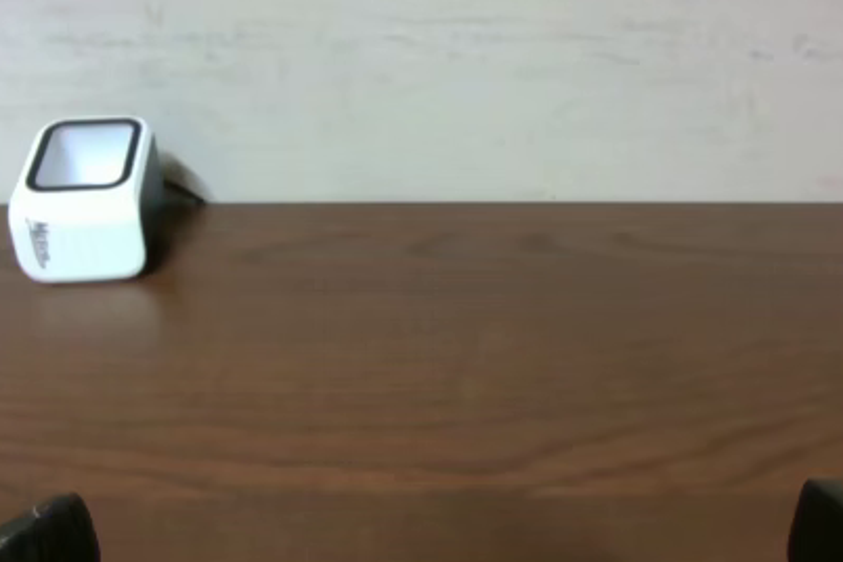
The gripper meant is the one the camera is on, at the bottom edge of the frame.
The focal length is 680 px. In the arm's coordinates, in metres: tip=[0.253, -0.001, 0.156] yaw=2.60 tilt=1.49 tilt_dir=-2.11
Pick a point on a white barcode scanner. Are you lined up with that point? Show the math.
White barcode scanner: at (87, 200)
Spot straight below the gripper: below the picture
Gap right in the picture ~ -0.238 m
Gap up in the picture ~ 0.370 m
Picture right, in the arm's axes = (cos(yaw), sin(yaw)) = (cos(2.60), sin(2.60)) = (-0.857, 0.516)
Picture up, in the arm's axes = (-sin(yaw), cos(yaw)) = (-0.516, -0.857)
Move = gap right * picture right + gap up * picture up = -0.238 * (-0.857, 0.516) + 0.370 * (-0.516, -0.857) = (0.013, -0.440) m
New position = tip + move = (0.253, -0.001) + (0.013, -0.440) = (0.266, -0.441) m
Distance to move = sqrt(0.013**2 + (-0.440)**2) = 0.440 m
Lined up (within 0.02 m)? 0.440 >= 0.02, so no
